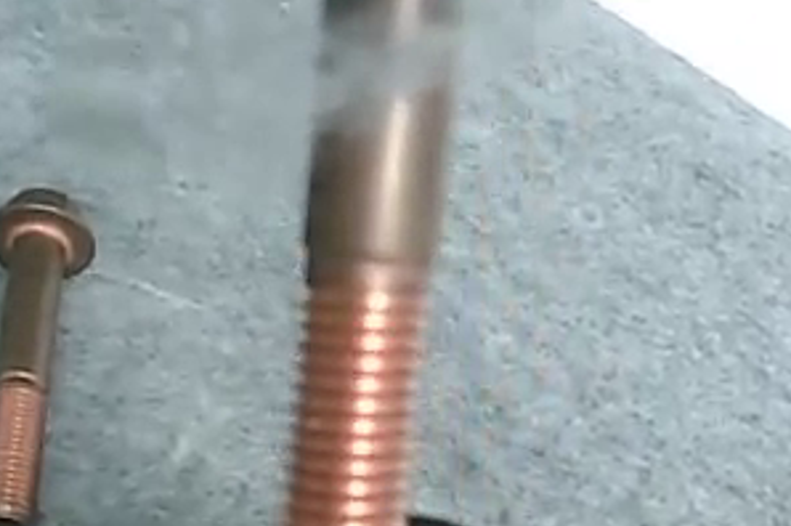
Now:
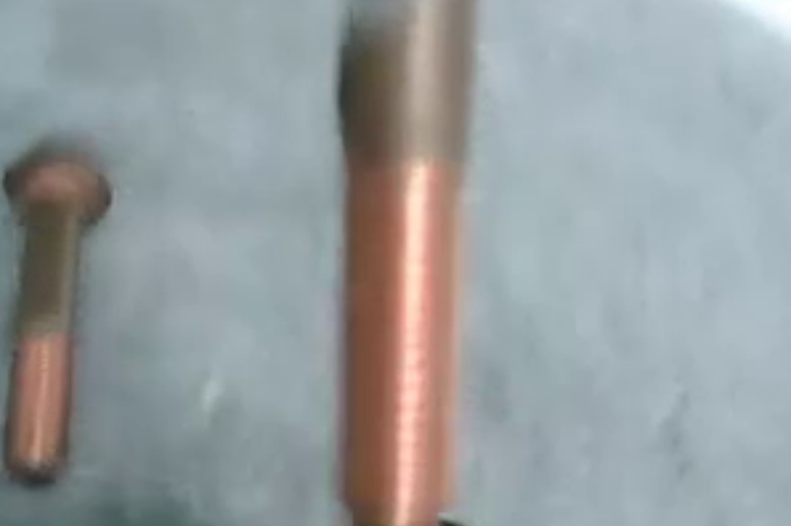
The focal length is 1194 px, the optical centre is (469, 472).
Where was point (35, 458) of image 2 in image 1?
[5, 507]
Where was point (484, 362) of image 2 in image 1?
[452, 429]
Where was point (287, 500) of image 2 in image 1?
out of view
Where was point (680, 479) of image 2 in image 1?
out of view
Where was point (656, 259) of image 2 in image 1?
[623, 333]
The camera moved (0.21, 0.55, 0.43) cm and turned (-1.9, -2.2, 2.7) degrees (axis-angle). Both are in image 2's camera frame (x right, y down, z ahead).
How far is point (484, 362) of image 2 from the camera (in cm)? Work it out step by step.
In image 1: (452, 429)
Lens distortion: small
With the camera's turn undone = (452, 429) rotated by (1.9, 2.2, -2.7) degrees = (495, 389)
Parallax in y = 389 - 362 = 27 px
Pixels from centre = 389 - 472 = -83 px
Depth = (focal length * move down - pixels from centre * move ahead) / parallax = (1194 * 0.55 - (-83) * 0.43) / 27 = (656.7 - (-35.69)) / 27 = 692.39 / 27 = 25.6 cm
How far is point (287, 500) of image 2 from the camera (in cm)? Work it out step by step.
In image 1: out of view, so can't triangulate
Estimated depth ≈ 21.4 cm
